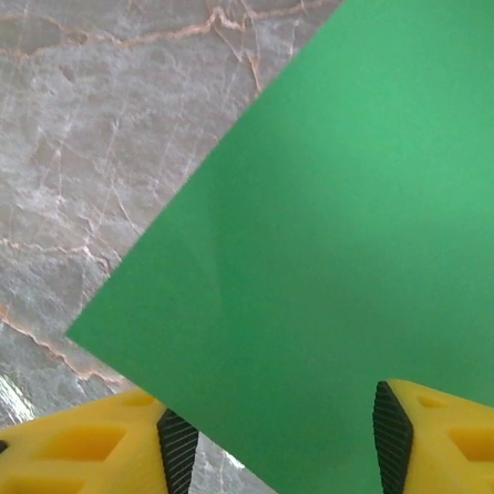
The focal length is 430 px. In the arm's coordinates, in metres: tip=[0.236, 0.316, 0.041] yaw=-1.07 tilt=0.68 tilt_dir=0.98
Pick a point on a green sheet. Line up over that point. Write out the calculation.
Green sheet: at (412, 213)
Spot straight below the gripper: (318, 380)
Error right in the image ≈ 0.026 m
Error up in the image ≈ 0.043 m
Image right, in the arm's axes = (cos(yaw), sin(yaw)) = (cos(-1.07), sin(-1.07)) = (0.480, -0.877)
Image up, in the arm's axes = (-sin(yaw), cos(yaw)) = (0.877, 0.480)
Move = error right × image right + error up × image up = 0.026 × (0.480, -0.877) + 0.043 × (0.877, 0.480) = (0.050, -0.002) m
Target = tip + move = (0.236, 0.316) + (0.050, -0.002) = (0.286, 0.314) m
Length of the move = √(0.050² + (-0.002)²) = 0.050 m
Lined up before the move (within 0.02 m)? 0.050 ≥ 0.02, so no
